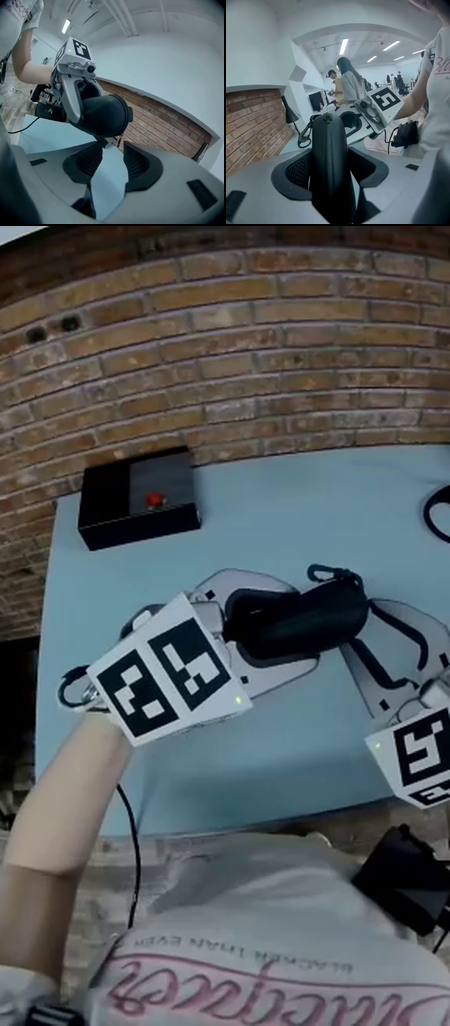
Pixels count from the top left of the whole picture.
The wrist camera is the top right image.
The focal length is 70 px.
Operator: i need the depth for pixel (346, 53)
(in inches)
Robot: 121.5 in.
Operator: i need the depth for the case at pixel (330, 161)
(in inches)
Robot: 2.7 in.
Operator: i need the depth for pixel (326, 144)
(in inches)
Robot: 3.1 in.
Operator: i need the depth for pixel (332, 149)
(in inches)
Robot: 3.0 in.
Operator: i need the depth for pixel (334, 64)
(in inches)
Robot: 152.6 in.
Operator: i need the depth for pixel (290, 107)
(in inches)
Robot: 21.5 in.
